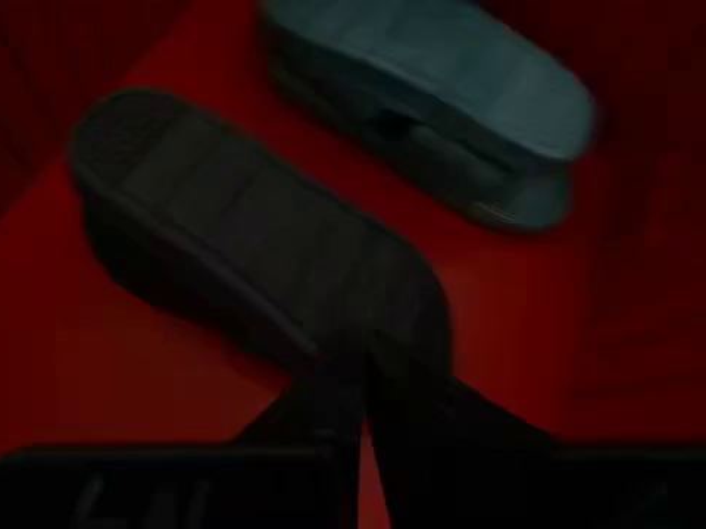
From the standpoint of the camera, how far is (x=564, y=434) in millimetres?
320

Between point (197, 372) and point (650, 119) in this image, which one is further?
point (650, 119)

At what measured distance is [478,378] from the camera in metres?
0.33

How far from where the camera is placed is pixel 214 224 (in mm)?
218

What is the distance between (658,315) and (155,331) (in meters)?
0.31

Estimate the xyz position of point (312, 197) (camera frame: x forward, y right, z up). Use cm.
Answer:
(24.8, -2.1, 3.5)

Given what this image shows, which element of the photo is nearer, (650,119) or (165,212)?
(165,212)

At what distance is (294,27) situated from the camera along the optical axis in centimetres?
30.1

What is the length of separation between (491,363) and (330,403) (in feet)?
0.94

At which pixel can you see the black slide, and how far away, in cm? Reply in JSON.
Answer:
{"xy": [258, 250], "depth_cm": 22.2}

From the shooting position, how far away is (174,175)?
0.22 metres

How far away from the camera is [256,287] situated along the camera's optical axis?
21.7 cm

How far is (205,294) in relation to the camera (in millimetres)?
237

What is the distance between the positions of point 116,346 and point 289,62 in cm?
21.9

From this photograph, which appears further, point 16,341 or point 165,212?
point 16,341

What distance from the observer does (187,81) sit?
35.6cm

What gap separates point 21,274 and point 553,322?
1.180 ft

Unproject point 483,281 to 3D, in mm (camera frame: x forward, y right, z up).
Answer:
(354, 94, -12)
